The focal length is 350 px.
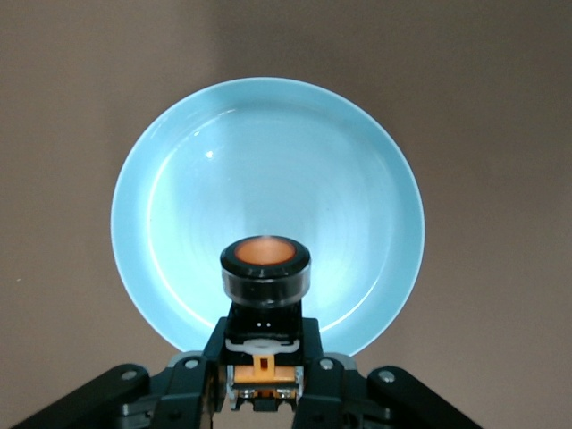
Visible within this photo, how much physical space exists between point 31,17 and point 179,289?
7.05 inches

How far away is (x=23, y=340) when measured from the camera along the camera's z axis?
24.7 centimetres

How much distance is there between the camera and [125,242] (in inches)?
8.31

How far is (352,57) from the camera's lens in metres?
0.197

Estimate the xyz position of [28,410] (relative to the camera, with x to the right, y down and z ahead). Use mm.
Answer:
(-198, 146, 262)

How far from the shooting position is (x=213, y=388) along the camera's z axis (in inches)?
4.72

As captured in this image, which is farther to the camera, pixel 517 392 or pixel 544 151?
pixel 517 392

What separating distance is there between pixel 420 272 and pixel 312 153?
0.106 m

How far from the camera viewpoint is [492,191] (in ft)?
0.701

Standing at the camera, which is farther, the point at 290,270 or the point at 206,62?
the point at 206,62

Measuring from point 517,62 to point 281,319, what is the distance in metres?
0.196

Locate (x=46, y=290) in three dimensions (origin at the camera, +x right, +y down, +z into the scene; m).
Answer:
(-0.168, 0.050, 0.237)

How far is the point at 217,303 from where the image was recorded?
22.7 centimetres

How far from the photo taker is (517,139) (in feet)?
0.675

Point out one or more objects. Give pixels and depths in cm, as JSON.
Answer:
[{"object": "switch", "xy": [264, 268], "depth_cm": 12.1}, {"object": "plate", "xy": [268, 170], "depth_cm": 20.7}]

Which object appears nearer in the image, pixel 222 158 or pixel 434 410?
pixel 434 410

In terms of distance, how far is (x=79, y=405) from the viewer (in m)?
0.095

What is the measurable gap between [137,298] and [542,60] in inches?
10.88
